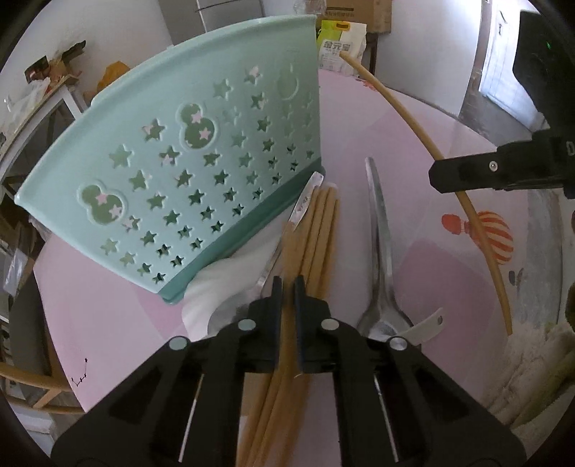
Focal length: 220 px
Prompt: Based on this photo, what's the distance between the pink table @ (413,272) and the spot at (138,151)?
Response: Around 18.6 cm

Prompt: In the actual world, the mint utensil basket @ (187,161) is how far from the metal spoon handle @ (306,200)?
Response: Around 9.7 cm

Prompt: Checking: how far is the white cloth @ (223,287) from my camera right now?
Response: Around 13.9 cm

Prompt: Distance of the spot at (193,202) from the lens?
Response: Around 11.8 cm

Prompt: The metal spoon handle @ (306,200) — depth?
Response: Around 17.2 cm

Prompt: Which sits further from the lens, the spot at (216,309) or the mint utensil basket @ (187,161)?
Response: The spot at (216,309)

